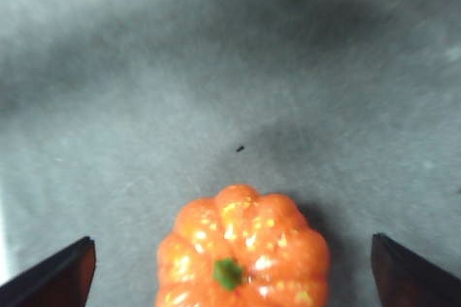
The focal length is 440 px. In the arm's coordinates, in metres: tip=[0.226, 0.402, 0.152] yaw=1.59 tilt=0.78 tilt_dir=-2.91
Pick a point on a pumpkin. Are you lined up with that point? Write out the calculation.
Pumpkin: at (243, 276)
Where the gripper would land if lowered straight down: (265, 274)
Gap right in the picture ~ -0.009 m
Gap up in the picture ~ -0.001 m
Picture right, in the arm's axes = (cos(yaw), sin(yaw)) = (cos(1.59), sin(1.59)) = (-0.019, 1.000)
Picture up, in the arm's axes = (-sin(yaw), cos(yaw)) = (-1.000, -0.019)
Move = gap right * picture right + gap up * picture up = -0.009 * (-0.019, 1.000) + (-0.001) * (-1.000, -0.019) = (0.001, -0.009) m
Goal = tip + move = (0.226, 0.402) + (0.001, -0.009) = (0.227, 0.393) m
Distance to move = sqrt(0.001**2 + (-0.009)**2) = 0.009 m
Lined up (within 0.02 m)? 0.009 < 0.02, so yes
